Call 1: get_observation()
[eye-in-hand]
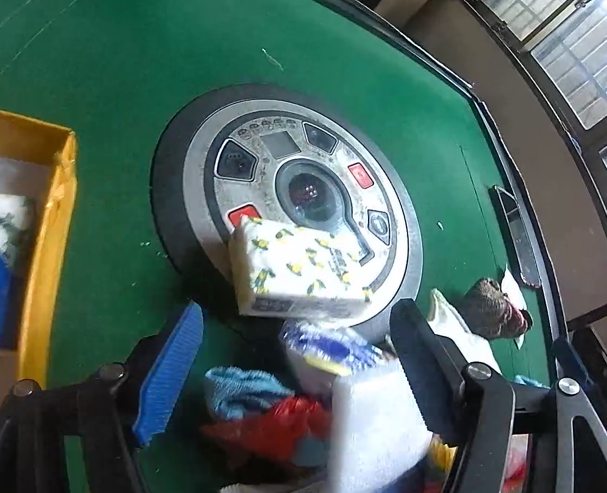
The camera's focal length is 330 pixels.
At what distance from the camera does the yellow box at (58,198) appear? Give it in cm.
Close to 11.3 centimeters.
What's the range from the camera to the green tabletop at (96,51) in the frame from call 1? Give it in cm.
Looks like 18.9 centimeters.
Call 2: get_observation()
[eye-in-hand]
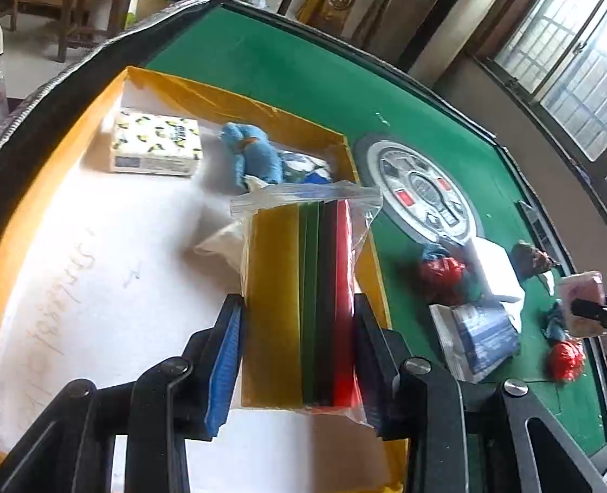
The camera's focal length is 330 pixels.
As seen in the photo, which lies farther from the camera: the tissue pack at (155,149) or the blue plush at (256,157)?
I think the blue plush.
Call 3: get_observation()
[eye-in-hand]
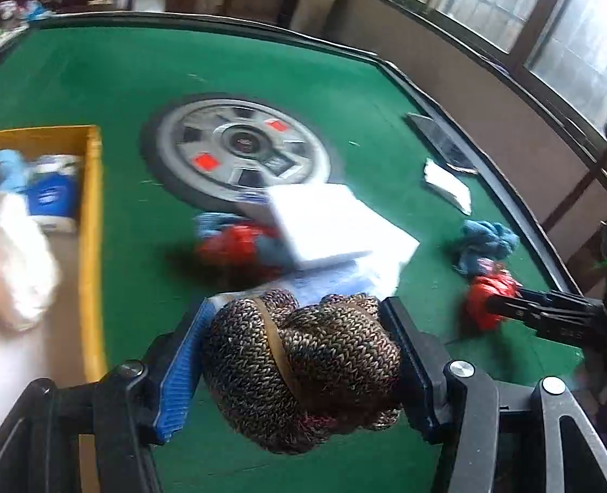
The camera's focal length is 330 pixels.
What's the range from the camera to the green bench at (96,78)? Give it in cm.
Around 34.6 centimeters.
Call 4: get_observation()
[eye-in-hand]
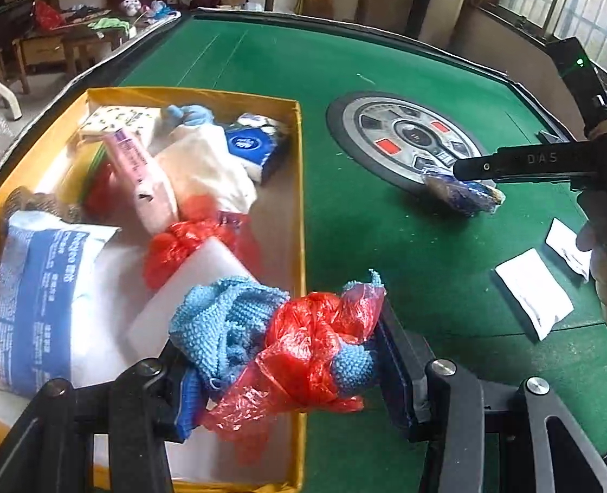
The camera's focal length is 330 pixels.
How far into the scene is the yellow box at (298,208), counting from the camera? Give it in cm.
Approximately 22.4 centimeters.
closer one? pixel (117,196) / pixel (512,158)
That's pixel (512,158).
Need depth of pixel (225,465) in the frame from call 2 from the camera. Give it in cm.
It's about 14.6 centimeters away.
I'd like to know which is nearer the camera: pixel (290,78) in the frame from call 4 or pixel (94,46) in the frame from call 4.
Pixel (290,78) in the frame from call 4 is nearer.
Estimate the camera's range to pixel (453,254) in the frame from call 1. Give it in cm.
It's about 31.0 centimeters away.
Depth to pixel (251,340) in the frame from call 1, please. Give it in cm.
It's roughly 17.6 centimeters from the lens.
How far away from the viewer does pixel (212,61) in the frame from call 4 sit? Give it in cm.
The depth is 42.3 centimeters.
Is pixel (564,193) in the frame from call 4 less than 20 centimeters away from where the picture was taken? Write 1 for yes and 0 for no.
0
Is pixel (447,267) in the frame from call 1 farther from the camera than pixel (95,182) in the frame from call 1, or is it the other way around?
Pixel (447,267) in the frame from call 1 is more distant.
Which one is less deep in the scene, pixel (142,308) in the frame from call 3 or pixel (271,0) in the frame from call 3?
Closer: pixel (142,308) in the frame from call 3
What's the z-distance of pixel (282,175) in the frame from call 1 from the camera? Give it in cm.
23.4 centimeters from the camera.
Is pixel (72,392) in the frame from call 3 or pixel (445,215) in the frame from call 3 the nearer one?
It's pixel (72,392) in the frame from call 3.
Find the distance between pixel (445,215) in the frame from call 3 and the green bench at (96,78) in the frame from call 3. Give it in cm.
approx 49.7 centimeters
